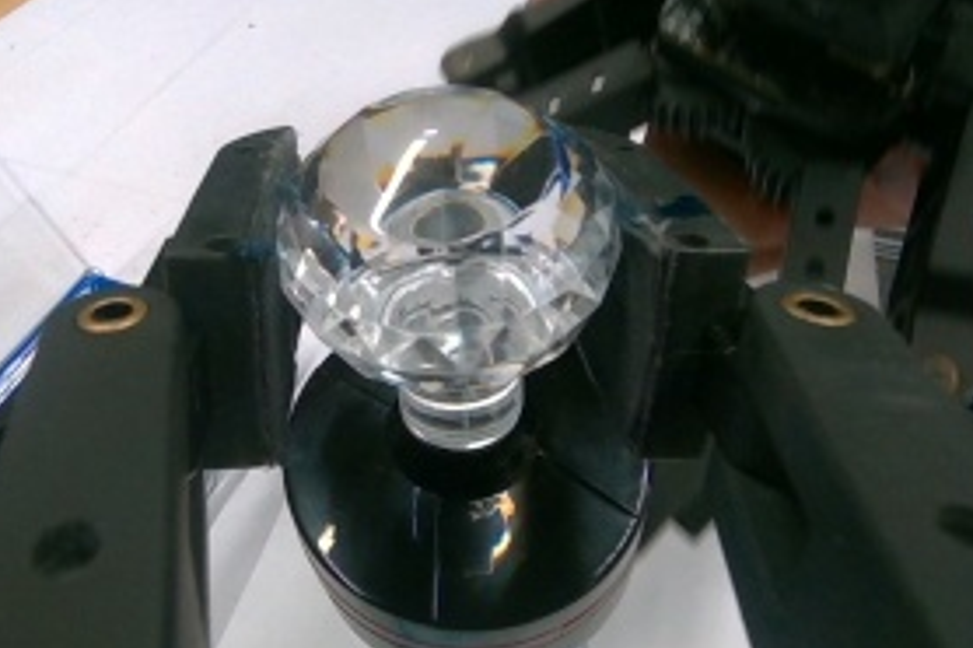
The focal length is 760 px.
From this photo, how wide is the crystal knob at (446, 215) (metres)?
0.038 m wide.
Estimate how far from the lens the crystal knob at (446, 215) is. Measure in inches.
I'd say 3.4 in.
